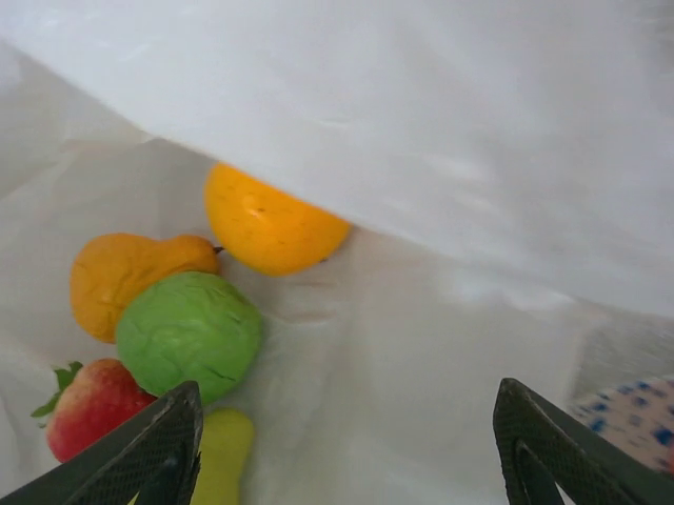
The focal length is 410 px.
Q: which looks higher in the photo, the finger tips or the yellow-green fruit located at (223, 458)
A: the finger tips
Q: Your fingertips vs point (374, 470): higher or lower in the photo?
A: higher
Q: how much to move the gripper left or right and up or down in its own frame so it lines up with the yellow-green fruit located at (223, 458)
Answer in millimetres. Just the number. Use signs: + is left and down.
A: [59, 100]
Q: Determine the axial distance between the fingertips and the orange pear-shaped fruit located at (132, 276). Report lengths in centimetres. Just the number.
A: 13.0
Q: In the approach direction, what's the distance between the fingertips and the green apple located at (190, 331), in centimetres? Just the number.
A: 8.8
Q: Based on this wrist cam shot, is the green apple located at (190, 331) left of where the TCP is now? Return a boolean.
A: true
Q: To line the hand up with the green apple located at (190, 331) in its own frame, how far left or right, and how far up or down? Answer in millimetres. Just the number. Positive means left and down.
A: [75, 47]
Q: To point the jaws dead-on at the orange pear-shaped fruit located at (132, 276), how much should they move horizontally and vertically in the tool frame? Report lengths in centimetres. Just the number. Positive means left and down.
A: [12.1, 4.0]
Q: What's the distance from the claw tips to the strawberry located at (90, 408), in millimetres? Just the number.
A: 174
